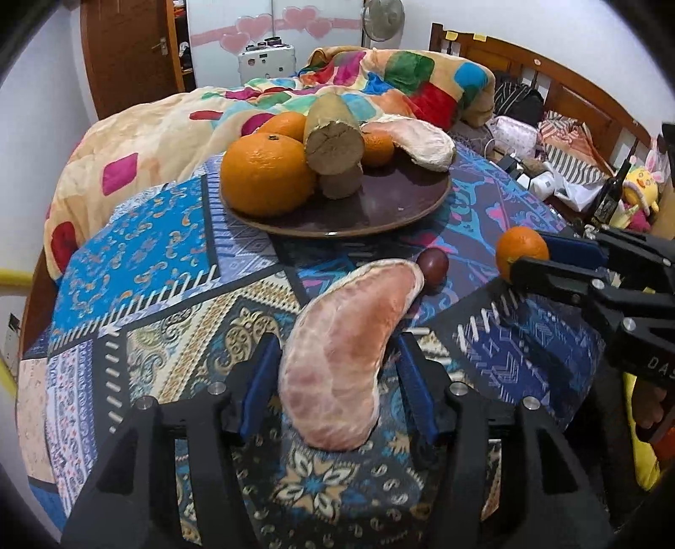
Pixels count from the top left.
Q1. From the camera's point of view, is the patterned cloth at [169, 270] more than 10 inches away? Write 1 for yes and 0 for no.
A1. 0

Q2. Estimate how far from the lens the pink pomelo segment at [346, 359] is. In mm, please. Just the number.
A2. 103

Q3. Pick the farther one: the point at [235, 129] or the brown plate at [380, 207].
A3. point at [235, 129]

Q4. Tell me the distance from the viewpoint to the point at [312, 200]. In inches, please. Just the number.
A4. 7.5

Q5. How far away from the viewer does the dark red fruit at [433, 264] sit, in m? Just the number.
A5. 0.139

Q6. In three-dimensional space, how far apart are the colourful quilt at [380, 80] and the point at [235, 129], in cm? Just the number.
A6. 50.0

